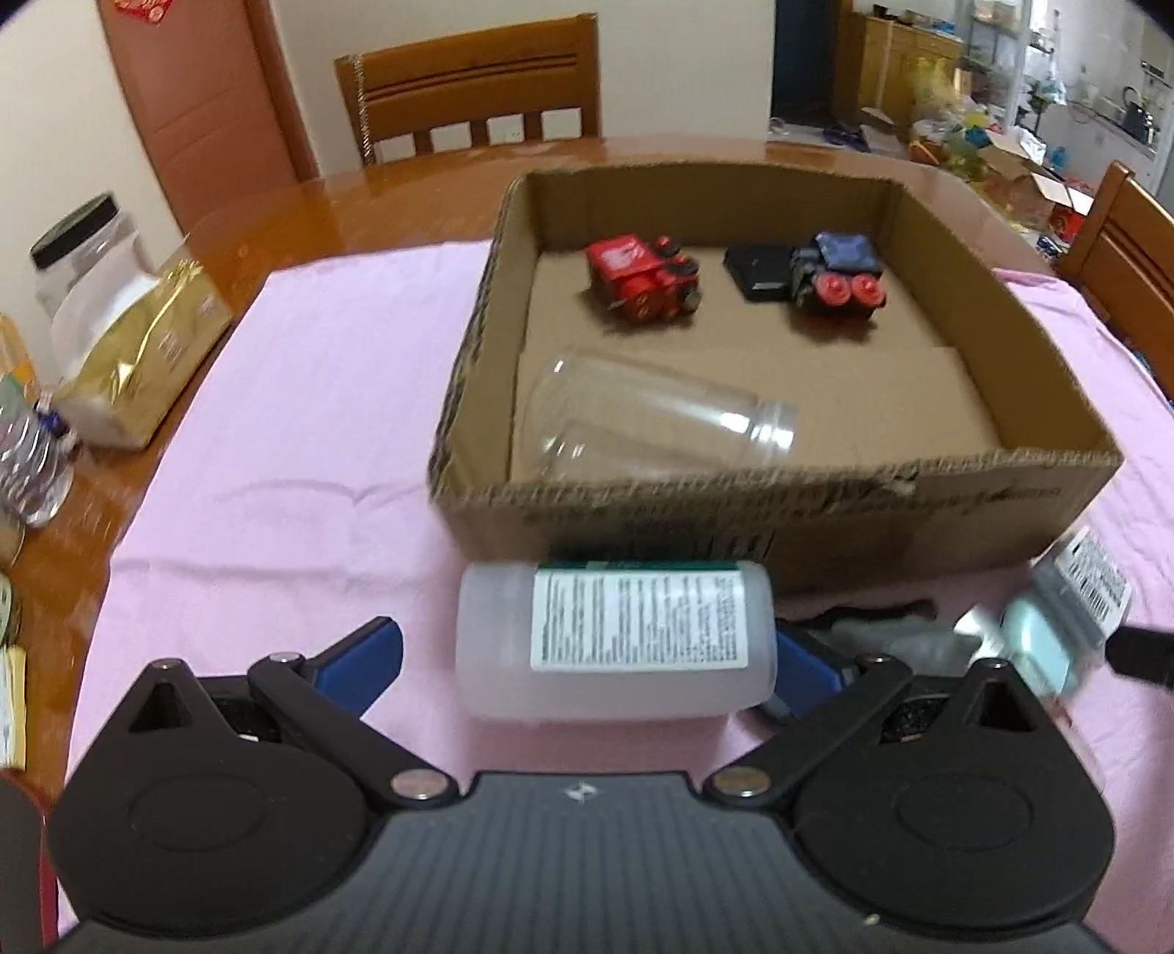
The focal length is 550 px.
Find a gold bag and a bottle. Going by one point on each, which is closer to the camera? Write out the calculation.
Gold bag: pixel (140, 365), depth: about 26.5 cm
Bottle: pixel (585, 641), depth: about 13.1 cm
Comparison: 13.1 < 26.5
Closer: bottle
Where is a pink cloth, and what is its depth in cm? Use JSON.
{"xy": [287, 521], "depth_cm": 23.6}
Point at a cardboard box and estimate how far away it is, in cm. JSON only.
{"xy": [902, 439], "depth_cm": 22.1}
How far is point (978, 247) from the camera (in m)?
0.36
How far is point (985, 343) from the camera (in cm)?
21.8
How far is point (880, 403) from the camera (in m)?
0.23
